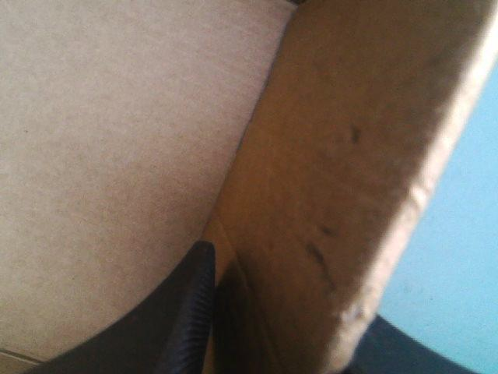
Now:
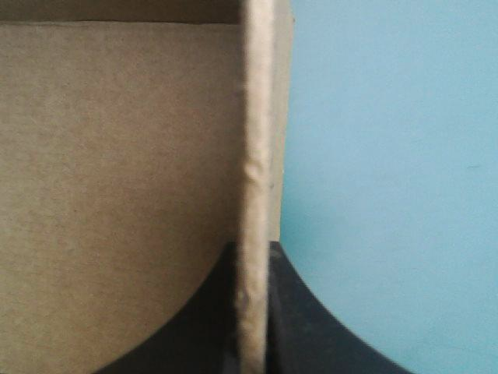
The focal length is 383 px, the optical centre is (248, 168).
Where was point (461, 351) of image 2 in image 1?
out of view
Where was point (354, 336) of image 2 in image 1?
on the gripper
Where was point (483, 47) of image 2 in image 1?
out of view
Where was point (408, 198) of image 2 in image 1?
out of view
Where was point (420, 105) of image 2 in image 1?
out of view
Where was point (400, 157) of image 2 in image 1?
out of view
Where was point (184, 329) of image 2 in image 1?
on the gripper
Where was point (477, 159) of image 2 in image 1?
out of view
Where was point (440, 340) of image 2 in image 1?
out of view
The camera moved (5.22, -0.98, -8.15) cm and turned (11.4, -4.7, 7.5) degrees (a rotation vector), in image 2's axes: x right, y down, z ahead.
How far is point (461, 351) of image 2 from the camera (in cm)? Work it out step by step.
Match in image 1: out of view, so can't triangulate
Depth: about 24.2 cm
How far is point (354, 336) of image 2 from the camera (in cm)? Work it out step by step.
Match in image 1: it moves with the camera, so can't triangulate
Depth: about 7.2 cm
